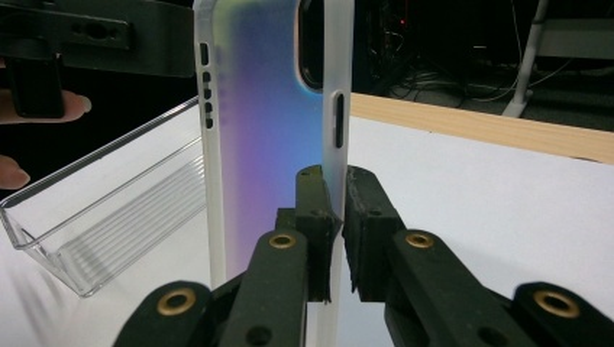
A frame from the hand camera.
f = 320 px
Operator: How far away does the case at (268,130) sit from the point where this was shot? Reply in plain English.
Robot: The estimated depth of the case at (268,130) from the camera is 0.164 m.
Operator: How far away does the spot at (555,96) sit from the point where this was shot? Reply in plain English.
Robot: The estimated depth of the spot at (555,96) from the camera is 1.498 m.
Operator: How far away does the spot at (220,139) sit from the point where this was shot? Reply in plain English.
Robot: The estimated depth of the spot at (220,139) from the camera is 0.174 m.
Operator: How far away does the spot at (244,149) sit from the point where this was shot? Reply in plain English.
Robot: The estimated depth of the spot at (244,149) from the camera is 0.171 m.
Operator: How far away does the spot at (432,49) sit from the point where this was shot? Reply in plain English.
Robot: The estimated depth of the spot at (432,49) from the camera is 1.758 m.
Operator: How far away does the spot at (157,258) sit from the point where this was shot? Reply in plain English.
Robot: The estimated depth of the spot at (157,258) from the camera is 0.292 m.
